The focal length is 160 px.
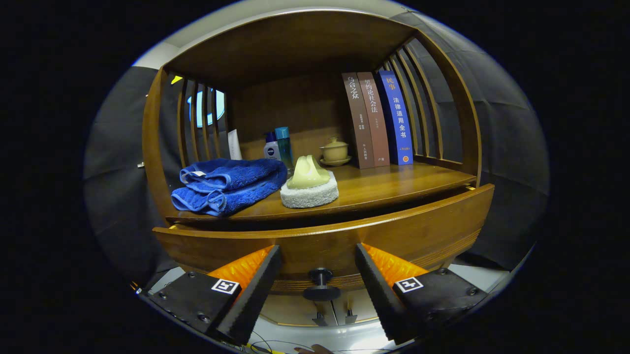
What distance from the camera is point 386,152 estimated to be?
1.092 ft

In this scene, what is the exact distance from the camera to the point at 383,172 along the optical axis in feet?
0.935

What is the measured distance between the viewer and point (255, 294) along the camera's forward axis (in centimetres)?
6.5

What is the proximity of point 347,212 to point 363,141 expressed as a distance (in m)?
0.222

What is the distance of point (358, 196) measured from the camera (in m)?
0.193

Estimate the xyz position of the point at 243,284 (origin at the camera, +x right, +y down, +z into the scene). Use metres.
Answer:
(-0.046, 0.070, 0.071)

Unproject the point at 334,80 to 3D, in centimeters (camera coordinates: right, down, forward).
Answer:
(5.4, -39.6, 43.0)

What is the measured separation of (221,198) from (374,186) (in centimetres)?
20.3

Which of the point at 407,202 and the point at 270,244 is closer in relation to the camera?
the point at 270,244

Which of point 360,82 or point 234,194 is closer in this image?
point 234,194

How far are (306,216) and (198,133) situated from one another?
36.1 cm

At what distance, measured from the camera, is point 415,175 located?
23.3cm

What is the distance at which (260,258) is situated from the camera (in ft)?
0.364

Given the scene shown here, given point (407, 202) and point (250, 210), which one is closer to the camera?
point (407, 202)

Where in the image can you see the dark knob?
(321,285)

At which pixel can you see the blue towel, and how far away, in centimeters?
(229,184), 19.4 centimeters

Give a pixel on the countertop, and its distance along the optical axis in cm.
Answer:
[393, 184], 21.1 cm

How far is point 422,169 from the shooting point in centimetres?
25.9

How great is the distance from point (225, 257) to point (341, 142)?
15.14 inches

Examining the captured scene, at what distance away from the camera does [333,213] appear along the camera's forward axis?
173 millimetres
